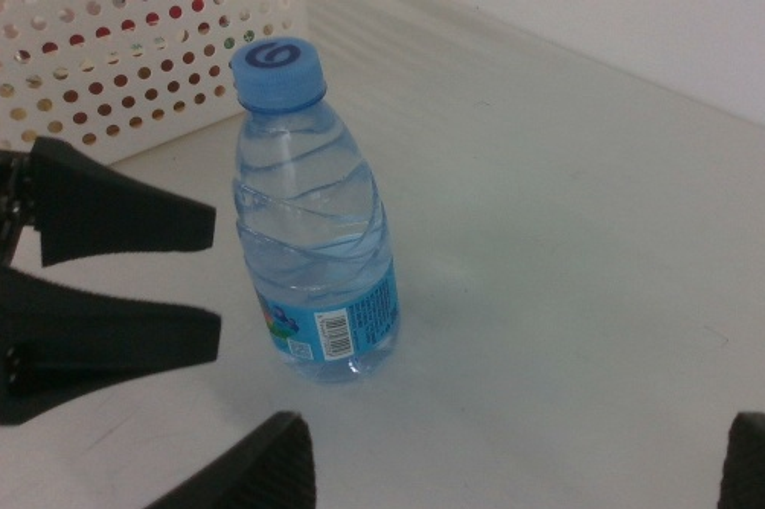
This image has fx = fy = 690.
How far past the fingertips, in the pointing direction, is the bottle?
16.9 cm
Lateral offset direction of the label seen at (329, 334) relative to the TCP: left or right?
left
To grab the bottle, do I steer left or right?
left
